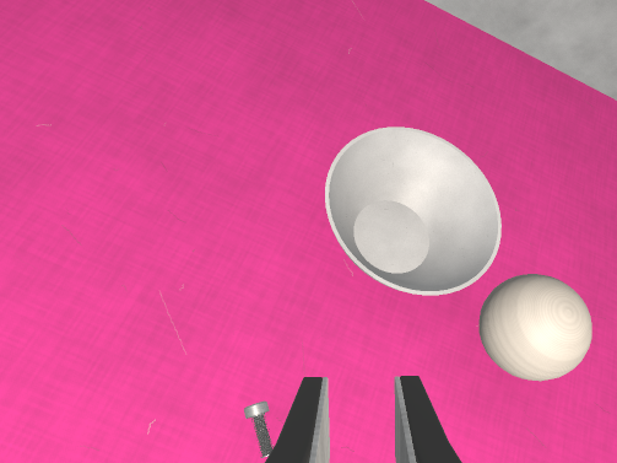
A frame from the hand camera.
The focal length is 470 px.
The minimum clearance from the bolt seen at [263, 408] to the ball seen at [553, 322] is 12.8 centimetres.
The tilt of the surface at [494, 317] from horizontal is 76 deg.
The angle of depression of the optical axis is 63 deg.
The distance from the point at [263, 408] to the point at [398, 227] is 14.1 centimetres.
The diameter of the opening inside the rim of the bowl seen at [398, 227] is 10.3 centimetres.
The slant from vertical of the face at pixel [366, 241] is 90 deg.
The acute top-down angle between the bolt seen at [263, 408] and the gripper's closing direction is 71 deg.
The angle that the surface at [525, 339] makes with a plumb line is 38 deg.
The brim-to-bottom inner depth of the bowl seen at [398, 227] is 4.2 centimetres.
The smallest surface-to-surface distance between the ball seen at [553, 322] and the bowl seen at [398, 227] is 1.7 centimetres.
